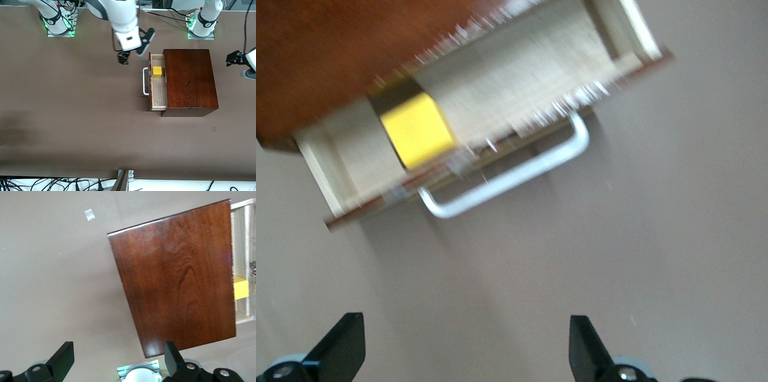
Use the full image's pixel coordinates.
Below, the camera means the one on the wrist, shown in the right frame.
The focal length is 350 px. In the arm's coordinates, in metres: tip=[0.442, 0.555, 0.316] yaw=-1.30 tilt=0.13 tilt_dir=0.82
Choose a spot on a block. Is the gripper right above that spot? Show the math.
Block: pixel (416, 129)
Going straight down, the gripper lands at: (498, 237)
Offset right in the picture: about -0.066 m
Offset up in the picture: about 0.120 m
Picture right, in the arm's axes = (cos(yaw), sin(yaw)) = (cos(-1.30), sin(-1.30)) = (0.267, -0.964)
Picture up, in the arm's axes = (-sin(yaw), cos(yaw)) = (0.964, 0.267)
Move = offset right * picture right + offset up * picture up = -0.066 * (0.267, -0.964) + 0.120 * (0.964, 0.267) = (0.098, 0.096) m
Target = tip + move = (0.442, 0.555) + (0.098, 0.096) = (0.540, 0.651) m
Length of the move = sqrt(0.098^2 + 0.096^2) = 0.137 m
Lined up (within 0.02 m)? 0.137 >= 0.02, so no
